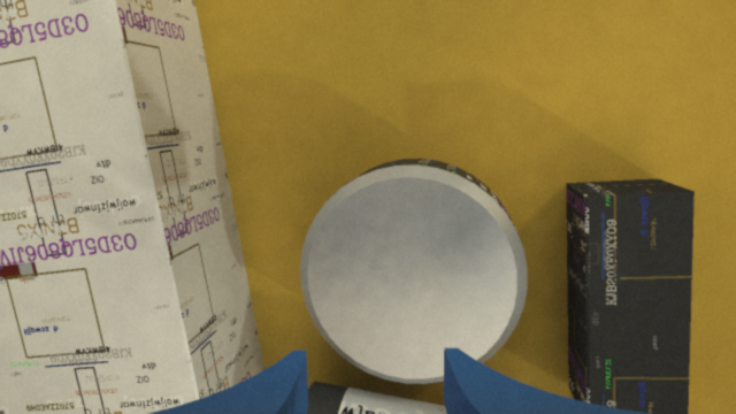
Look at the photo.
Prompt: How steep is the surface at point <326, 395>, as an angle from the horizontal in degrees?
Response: 88

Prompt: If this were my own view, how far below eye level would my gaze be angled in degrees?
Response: 76

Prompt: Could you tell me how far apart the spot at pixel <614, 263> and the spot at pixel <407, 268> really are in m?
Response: 0.071

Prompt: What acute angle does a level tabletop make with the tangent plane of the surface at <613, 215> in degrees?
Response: 0

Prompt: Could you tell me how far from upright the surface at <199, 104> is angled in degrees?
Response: 0

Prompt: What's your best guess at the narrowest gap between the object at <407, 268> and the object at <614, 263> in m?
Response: 0.019

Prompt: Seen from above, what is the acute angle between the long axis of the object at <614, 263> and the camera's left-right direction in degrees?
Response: 86

